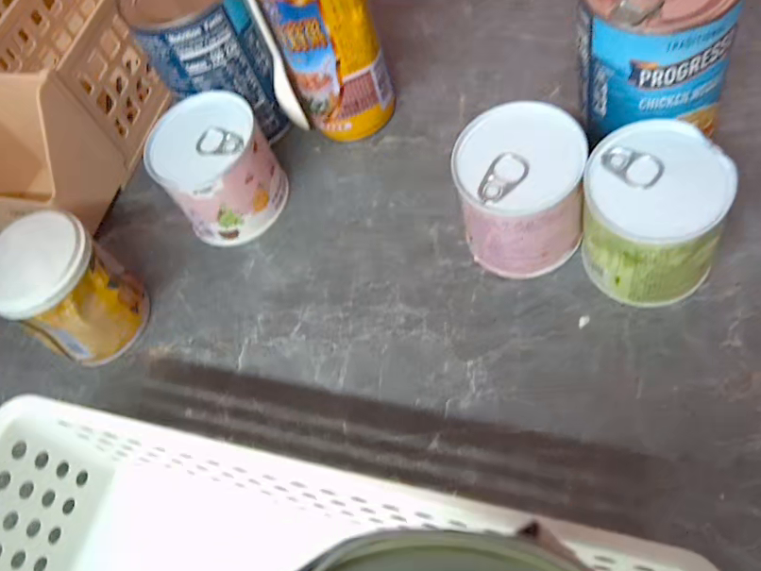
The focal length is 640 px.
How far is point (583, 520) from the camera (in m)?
0.319
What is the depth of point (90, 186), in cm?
46.0
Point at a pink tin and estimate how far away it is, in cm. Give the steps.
Pixel: (522, 147)
Opposite edges: (456, 185), (575, 193)
Span in the image = √((575 − 456)² + (193 − 185)²) = 119 px
Physical span ≈ 6.5 cm
Depth = focal length × physical span ÷ span in the image = 640 × 6.5 ÷ 119 = 35.0 cm
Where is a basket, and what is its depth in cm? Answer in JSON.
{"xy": [107, 529], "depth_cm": 36.2}
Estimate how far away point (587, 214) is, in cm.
34.4
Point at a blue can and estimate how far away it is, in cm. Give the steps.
Pixel: (182, 6)
Opposite edges: (159, 76), (253, 23)
Span in the image = √((253 − 159)² + (76 − 23)²) = 108 px
Physical span ≈ 6.9 cm
Depth = focal length × physical span ÷ span in the image = 640 × 6.9 ÷ 108 = 40.9 cm
